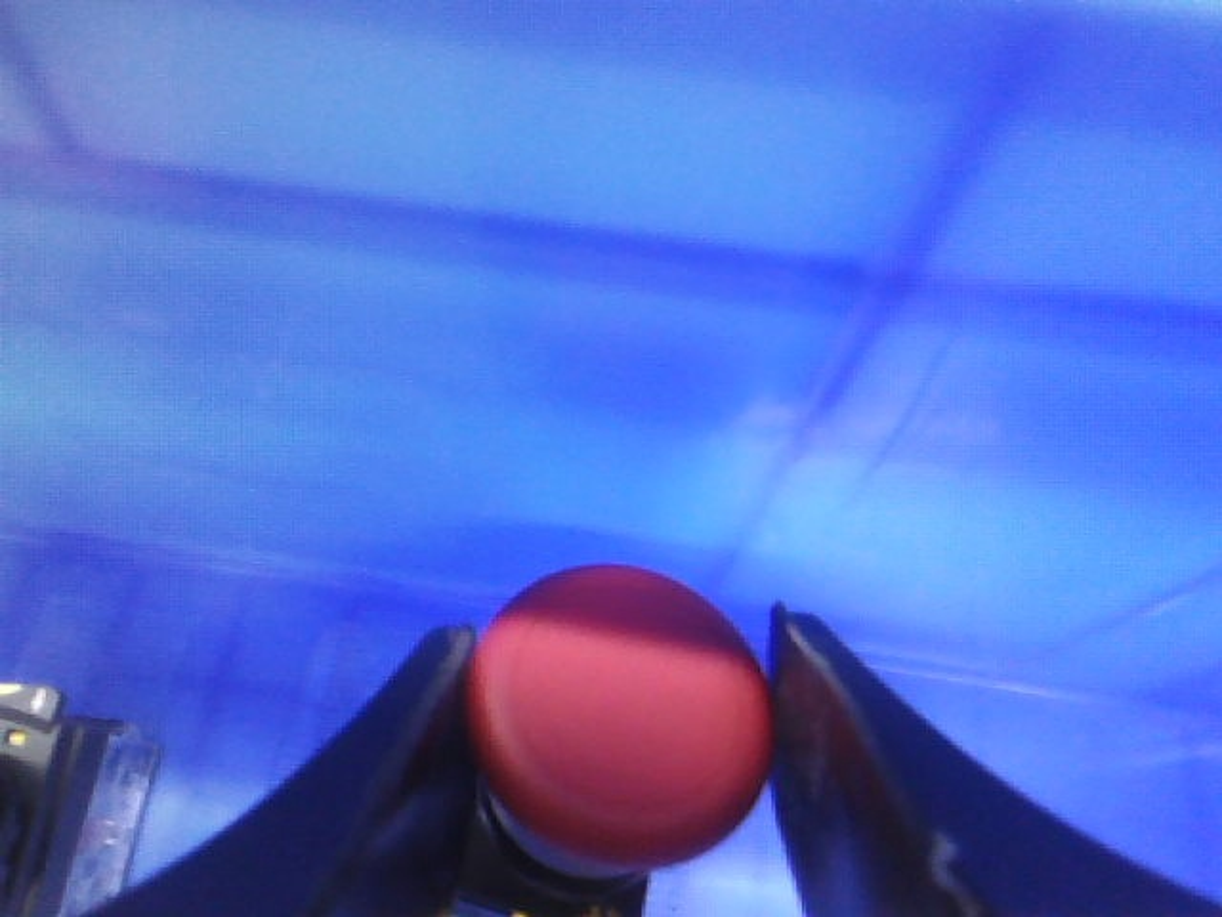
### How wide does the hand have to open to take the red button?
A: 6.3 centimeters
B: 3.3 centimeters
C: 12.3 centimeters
B: 3.3 centimeters

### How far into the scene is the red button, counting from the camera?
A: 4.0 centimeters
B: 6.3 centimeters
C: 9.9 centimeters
C: 9.9 centimeters

